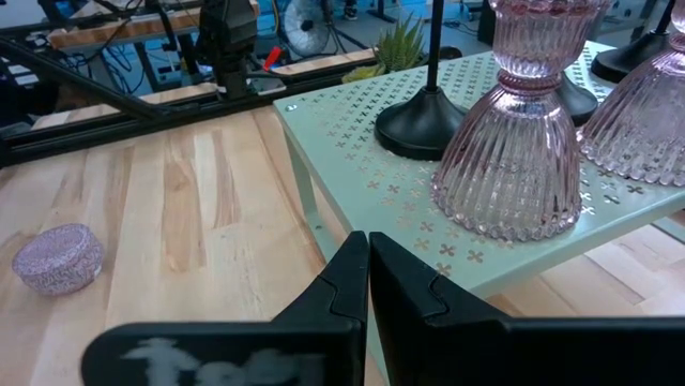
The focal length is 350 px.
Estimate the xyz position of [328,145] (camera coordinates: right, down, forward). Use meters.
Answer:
(-0.009, -0.030, 0.228)

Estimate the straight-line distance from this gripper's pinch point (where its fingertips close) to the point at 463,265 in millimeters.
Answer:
53

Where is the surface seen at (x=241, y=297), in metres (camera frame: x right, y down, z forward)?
(-0.087, 0.092, 0.302)

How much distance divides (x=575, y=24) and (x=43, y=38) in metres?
1.829

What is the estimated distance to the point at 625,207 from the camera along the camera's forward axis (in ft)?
0.529

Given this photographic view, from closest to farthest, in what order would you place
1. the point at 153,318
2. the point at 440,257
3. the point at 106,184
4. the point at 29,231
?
the point at 440,257
the point at 153,318
the point at 29,231
the point at 106,184

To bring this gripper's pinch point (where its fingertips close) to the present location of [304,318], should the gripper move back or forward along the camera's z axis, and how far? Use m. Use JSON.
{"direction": "back", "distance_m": 0.051}

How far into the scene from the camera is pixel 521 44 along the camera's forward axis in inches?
4.98

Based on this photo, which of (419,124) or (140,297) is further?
(140,297)

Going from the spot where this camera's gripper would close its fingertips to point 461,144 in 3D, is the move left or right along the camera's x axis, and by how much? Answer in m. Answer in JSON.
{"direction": "right", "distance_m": 0.044}

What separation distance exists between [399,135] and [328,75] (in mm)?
500

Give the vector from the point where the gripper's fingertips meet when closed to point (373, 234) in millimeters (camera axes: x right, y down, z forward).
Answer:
(-1, -6, -6)

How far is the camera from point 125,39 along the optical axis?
1.388 meters

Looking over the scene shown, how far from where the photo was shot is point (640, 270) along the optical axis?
0.950 feet

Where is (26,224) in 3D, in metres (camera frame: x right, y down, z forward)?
(-0.369, 0.039, 0.403)

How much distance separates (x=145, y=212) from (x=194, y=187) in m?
0.063

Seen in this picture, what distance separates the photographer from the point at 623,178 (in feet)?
0.583

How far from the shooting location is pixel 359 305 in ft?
0.207

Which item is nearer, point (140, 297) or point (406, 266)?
point (406, 266)

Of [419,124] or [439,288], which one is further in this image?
[419,124]

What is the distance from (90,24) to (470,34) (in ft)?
10.324

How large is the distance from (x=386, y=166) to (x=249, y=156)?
324 millimetres

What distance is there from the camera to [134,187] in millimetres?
448

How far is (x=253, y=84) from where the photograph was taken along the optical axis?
62.8cm

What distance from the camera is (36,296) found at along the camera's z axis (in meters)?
0.319

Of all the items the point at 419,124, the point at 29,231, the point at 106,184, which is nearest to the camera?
the point at 419,124

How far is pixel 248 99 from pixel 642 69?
53.6cm
